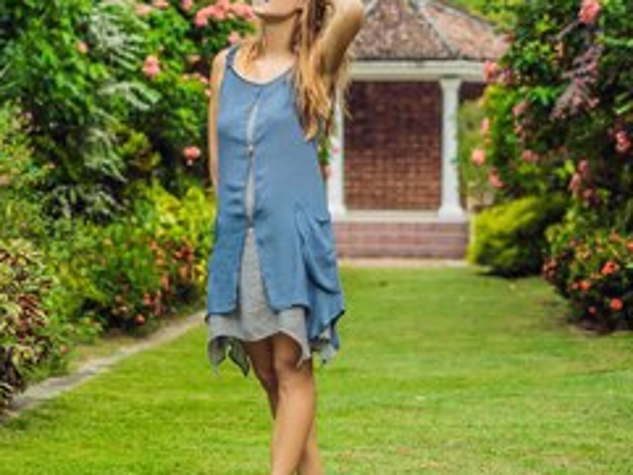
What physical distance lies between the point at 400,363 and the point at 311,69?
24.7 ft

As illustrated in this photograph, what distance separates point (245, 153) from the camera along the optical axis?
6.91 m

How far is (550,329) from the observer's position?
17.8m

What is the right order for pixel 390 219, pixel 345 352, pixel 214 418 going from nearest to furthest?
pixel 214 418 → pixel 345 352 → pixel 390 219

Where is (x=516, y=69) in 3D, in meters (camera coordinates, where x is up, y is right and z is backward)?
(1.50, 1.79, -18.03)

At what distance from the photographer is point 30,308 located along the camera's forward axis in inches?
429

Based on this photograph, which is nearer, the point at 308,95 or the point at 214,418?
the point at 308,95

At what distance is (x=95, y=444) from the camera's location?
31.3 ft

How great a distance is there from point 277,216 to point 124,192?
1261 cm

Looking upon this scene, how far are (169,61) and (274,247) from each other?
47.6 ft

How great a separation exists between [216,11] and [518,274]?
22.0 feet

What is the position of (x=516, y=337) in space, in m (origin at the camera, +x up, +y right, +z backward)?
(-0.83, 1.67, -16.90)

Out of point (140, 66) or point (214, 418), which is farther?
point (140, 66)

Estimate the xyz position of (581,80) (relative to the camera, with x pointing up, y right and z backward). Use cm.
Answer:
(127, 214, -1625)

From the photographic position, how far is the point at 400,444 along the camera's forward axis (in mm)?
9513

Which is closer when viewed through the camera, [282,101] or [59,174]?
[282,101]

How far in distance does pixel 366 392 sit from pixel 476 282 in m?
14.3

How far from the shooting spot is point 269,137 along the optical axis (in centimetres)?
689

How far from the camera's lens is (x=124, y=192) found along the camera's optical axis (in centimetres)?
1933

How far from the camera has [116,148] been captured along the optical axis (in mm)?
18922

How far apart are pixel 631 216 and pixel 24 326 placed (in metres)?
7.60

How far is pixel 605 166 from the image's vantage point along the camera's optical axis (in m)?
17.4

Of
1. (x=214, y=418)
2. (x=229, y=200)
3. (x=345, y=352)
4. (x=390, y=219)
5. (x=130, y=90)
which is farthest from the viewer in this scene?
(x=390, y=219)
